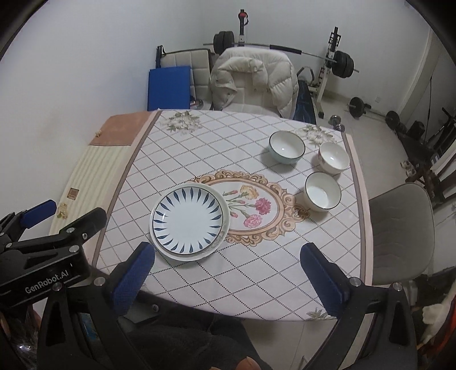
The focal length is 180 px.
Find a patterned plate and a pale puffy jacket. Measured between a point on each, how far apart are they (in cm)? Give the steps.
Patterned plate: pixel (187, 220), depth ≈ 42.5 cm
Pale puffy jacket: pixel (281, 76), depth ≈ 83.6 cm
Offset in the image plane ≈ 87.4 cm
Depth offset = 83.6 - 42.5 = 41.1 cm
Distance = √(offset in the image plane² + depth offset²) = √(87.4² + 41.1²) = 96.6 cm
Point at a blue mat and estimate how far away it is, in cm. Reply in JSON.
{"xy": [168, 88], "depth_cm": 94.9}
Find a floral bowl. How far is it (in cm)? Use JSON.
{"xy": [333, 157], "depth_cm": 50.1}
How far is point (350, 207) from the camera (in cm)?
43.3
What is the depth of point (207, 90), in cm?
107.4
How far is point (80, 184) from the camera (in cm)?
52.3
